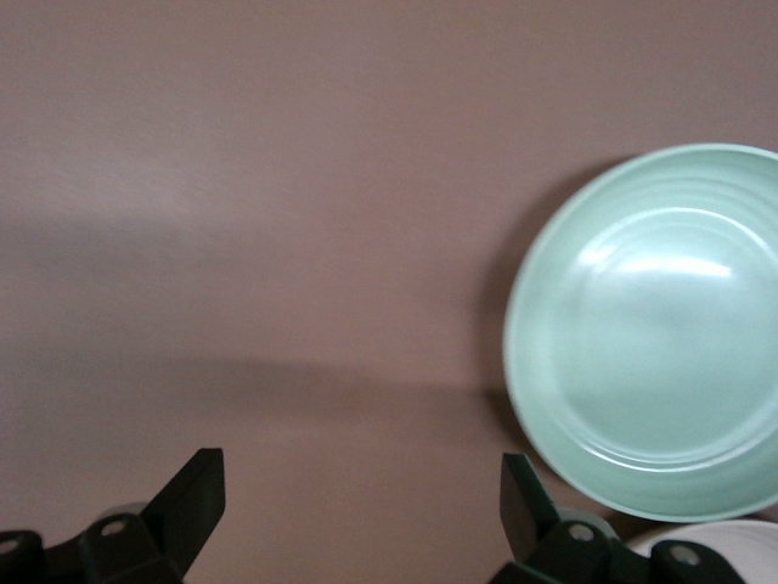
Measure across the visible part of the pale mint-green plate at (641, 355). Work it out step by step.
True span ≈ 18.9 cm
Edges: (640, 157), (640, 515)
Span in pixels = 515 - 157 = 358 px
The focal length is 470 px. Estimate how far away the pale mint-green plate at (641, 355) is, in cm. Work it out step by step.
Depth = focal length · true span / span in pixels = 470 · 18.9 / 358 = 24.8 cm
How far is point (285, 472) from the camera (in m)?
0.277
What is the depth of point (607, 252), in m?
0.254
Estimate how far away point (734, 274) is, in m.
0.256
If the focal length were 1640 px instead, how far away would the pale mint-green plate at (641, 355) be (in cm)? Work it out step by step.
Depth = focal length · true span / span in pixels = 1640 · 18.9 / 358 = 86.6 cm
